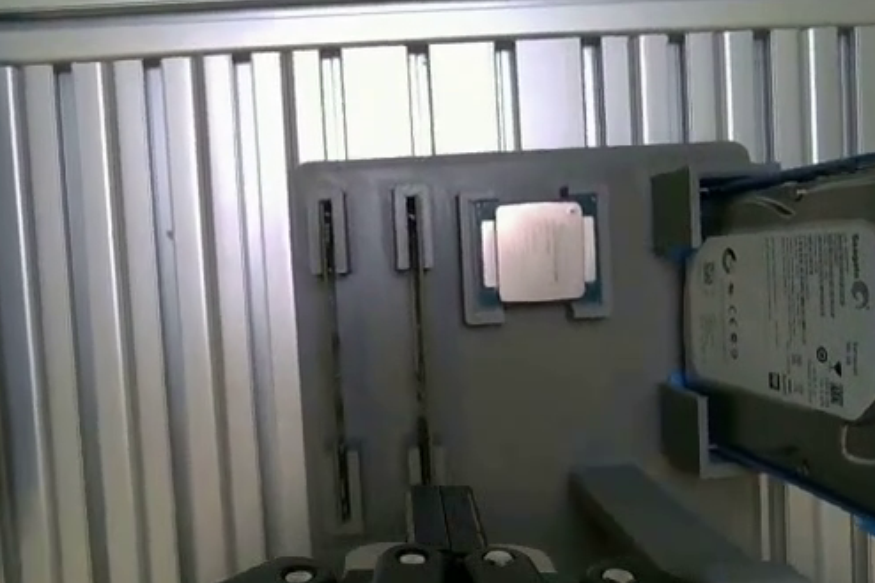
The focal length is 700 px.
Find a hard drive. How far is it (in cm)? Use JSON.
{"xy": [813, 323], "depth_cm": 22.2}
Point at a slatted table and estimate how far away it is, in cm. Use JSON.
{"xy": [178, 307], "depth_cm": 32.0}
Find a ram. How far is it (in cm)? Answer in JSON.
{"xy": [422, 367], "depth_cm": 30.9}
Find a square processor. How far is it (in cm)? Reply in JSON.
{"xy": [539, 254], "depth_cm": 29.9}
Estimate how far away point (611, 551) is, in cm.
31.7
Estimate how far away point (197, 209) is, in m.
0.317
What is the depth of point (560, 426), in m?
0.316
